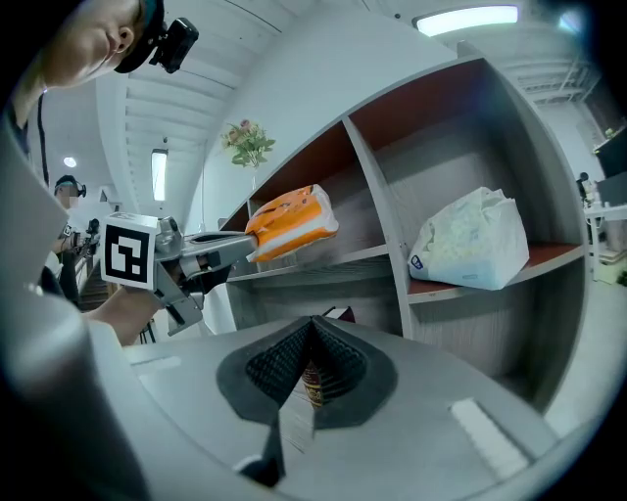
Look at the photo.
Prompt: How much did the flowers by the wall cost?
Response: The photo can't tell me what they cost.

Prompt: Need to know the nearer one: the pack at x=288, y=224 or pixel x=225, y=133.
Response: the pack at x=288, y=224

Prompt: Any idea how far the pack at x=288, y=224 is from pixel x=247, y=180, in centimeters? Roughly is fine.
Response: ~63 centimeters

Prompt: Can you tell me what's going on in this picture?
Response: A fisheye view past a dark gripper shows a shelving unit holding a pale plastic bag, while a second gripper with a black-and-white marker holds an orange and white package and a person's face shows at the upper left.

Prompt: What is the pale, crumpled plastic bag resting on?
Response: A shelf of the grey unit

Prompt: Find the depth of pixel x=265, y=279. (in centimeters) Roughly is fine.
Response: ~56 centimeters

